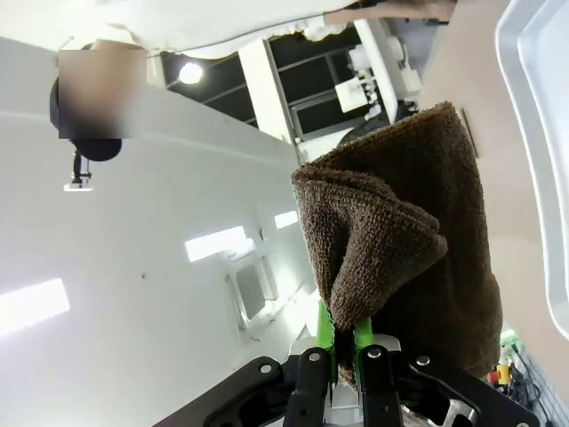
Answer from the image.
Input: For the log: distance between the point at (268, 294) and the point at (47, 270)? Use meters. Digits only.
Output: 2.43
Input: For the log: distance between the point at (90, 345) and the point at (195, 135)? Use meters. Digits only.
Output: 2.15
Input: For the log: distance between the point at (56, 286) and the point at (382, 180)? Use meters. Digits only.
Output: 1.73
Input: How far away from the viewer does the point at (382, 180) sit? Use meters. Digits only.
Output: 0.12
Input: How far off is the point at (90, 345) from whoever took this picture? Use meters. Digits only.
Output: 1.43
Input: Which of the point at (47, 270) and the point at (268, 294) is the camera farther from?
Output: point at (268, 294)
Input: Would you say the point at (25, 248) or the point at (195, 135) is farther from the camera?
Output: point at (195, 135)
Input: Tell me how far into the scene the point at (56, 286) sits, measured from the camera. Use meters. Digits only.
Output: 1.35
